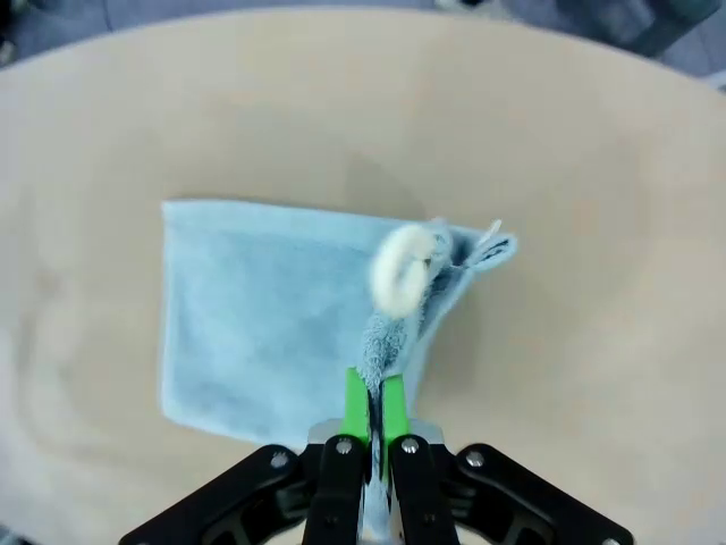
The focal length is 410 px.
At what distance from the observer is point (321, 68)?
256 mm

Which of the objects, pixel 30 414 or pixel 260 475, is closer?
pixel 260 475

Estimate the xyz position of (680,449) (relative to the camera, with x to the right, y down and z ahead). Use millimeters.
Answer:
(315, 168, 299)

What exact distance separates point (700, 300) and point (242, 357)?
1.264ft

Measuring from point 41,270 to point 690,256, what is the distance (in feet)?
1.852

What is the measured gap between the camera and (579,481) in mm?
306

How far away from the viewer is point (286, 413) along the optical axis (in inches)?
11.79

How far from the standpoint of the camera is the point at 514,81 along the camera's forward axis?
0.828ft

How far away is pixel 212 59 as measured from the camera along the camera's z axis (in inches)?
10.07

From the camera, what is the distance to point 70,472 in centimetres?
33.2

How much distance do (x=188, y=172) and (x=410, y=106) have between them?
16.2cm

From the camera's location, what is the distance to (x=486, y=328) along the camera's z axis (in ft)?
0.931

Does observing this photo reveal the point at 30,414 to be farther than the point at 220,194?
Yes

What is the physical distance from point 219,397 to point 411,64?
283mm

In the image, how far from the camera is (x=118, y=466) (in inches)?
12.72

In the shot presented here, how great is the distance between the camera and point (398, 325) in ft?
0.443

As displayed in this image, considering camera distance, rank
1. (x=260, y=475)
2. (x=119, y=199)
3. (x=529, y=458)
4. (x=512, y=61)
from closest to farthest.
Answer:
(x=260, y=475)
(x=512, y=61)
(x=119, y=199)
(x=529, y=458)

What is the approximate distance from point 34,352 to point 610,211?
20.55 inches

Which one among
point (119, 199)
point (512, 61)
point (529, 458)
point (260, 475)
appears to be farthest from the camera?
point (529, 458)

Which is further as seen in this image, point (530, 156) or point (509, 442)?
point (509, 442)

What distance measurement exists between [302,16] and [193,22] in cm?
8.6

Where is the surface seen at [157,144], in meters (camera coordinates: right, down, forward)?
(-0.154, -0.100, 0.268)

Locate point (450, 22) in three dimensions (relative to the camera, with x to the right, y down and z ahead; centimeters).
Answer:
(6.1, -18.2, 24.7)
